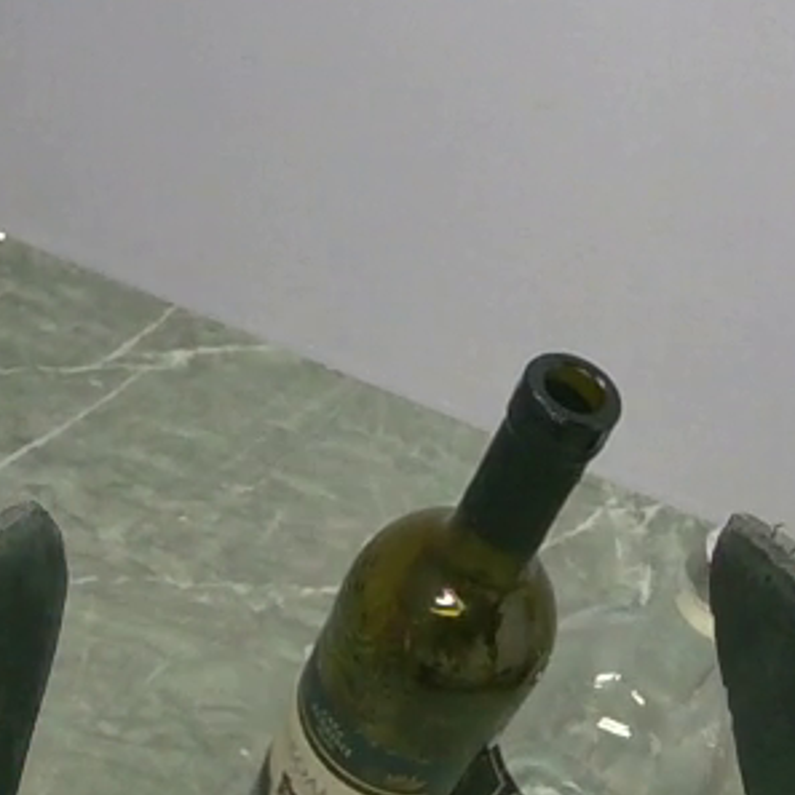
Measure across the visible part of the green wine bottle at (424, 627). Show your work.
Physical size ≈ 7.1 cm
Edge pixels: (347, 576), (525, 695)
Apparent size = √((525 - 347)² + (695 - 576)²) = 214 px
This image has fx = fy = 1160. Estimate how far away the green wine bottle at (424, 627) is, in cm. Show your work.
Depth = focal length × physical size / apparent size = 1160 × 7.1 / 214 = 38.5 cm
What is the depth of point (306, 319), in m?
0.723
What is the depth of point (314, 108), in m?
0.640
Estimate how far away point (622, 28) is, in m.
0.577
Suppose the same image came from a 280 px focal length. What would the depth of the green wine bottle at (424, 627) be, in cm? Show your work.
Depth = focal length × physical size / apparent size = 280 × 7.1 / 214 = 9.3 cm
